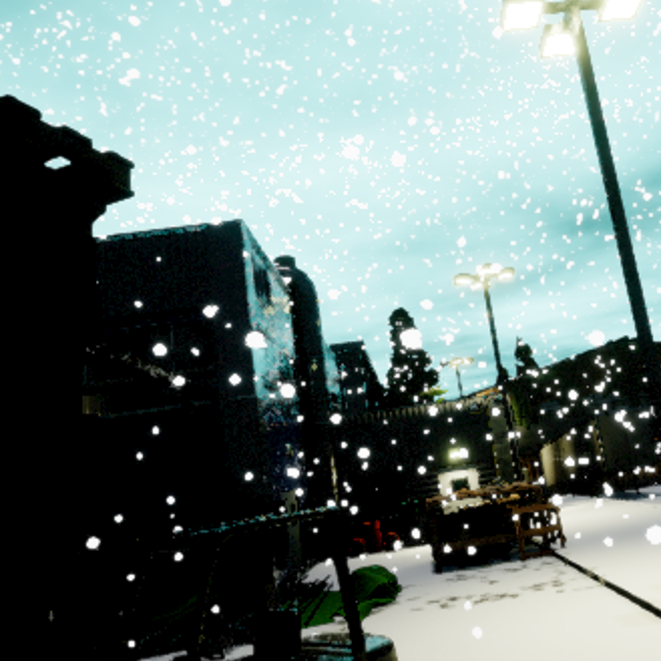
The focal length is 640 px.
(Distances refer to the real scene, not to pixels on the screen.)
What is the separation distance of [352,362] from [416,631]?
52.2m

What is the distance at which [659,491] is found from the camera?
30.4 m

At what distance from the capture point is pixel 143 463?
59.0 feet

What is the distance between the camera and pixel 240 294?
60.6ft

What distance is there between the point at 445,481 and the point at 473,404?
7.52m

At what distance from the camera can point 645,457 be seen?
28338 millimetres

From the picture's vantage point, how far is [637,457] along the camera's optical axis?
2840 cm

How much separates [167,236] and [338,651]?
52.4 feet

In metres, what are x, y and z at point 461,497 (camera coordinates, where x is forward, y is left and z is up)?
(15.73, -3.31, -4.20)

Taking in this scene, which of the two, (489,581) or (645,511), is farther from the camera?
(645,511)

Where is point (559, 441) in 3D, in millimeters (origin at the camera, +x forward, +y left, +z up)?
(37189, -13944, -6808)

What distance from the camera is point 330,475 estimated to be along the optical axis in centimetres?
2379

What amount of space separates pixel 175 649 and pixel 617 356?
1580 inches

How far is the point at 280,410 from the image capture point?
21.1 meters

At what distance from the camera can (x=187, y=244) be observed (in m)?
19.2

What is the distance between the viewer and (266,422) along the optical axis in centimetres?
1954

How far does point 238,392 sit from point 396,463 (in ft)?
30.4

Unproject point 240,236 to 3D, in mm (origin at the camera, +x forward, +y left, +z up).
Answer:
(18869, 2383, 2619)

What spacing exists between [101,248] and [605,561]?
1553cm
